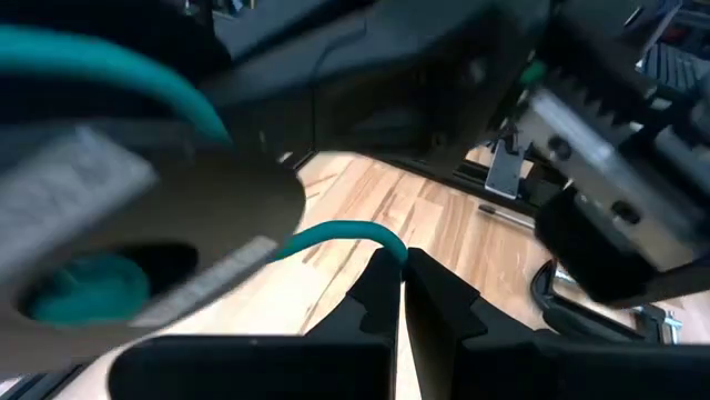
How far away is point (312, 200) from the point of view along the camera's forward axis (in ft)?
1.716

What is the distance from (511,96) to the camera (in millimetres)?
88

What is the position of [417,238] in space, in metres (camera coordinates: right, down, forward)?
(0.082, 0.048, 0.497)

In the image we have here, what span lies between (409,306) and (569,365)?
0.056 m

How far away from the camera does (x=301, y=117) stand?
0.084 meters

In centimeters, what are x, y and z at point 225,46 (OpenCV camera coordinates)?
(-2.8, -3.3, 7.5)

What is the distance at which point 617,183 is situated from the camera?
0.081m

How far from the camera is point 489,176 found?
0.604 m

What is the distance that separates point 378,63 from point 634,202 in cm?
6.5

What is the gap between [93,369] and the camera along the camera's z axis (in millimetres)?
306

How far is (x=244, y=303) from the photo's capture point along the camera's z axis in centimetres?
37.8

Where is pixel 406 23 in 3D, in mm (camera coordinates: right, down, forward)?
(10, -39, 78)

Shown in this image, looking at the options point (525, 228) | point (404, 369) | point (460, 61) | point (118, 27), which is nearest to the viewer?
point (118, 27)

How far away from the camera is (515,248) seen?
20.09 inches

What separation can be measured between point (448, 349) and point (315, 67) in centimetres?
6.1

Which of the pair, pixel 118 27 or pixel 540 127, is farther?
pixel 540 127

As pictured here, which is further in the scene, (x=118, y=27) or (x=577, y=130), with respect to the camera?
(x=577, y=130)

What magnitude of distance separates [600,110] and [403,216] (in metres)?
0.445

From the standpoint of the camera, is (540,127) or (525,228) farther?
(525,228)

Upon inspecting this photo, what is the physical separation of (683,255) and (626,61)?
4.3 cm

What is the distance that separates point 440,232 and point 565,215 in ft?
1.354

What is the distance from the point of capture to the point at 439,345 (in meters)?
0.066

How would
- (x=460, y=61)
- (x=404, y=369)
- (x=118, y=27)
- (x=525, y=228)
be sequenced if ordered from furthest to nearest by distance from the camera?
(x=525, y=228) > (x=404, y=369) > (x=460, y=61) > (x=118, y=27)
